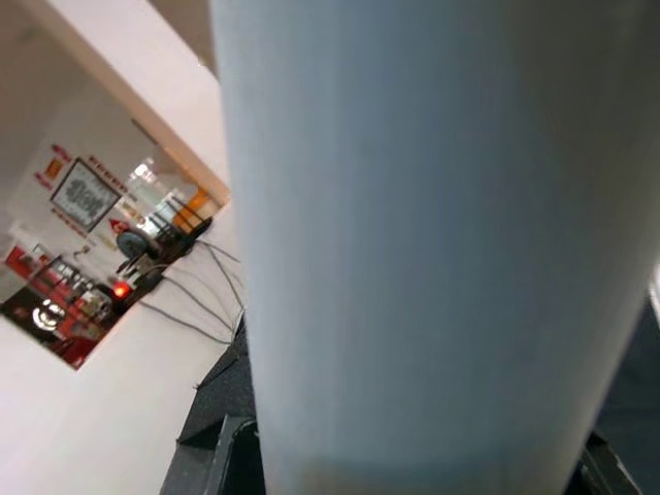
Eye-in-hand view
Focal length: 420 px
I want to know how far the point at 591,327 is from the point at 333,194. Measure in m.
0.034 meters.
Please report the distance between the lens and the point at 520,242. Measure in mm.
40 millimeters.
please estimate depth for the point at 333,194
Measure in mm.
41 millimeters.
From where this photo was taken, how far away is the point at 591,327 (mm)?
48 millimeters.
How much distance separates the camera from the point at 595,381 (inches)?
2.1 inches.
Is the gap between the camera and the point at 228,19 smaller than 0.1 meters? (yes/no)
Yes.
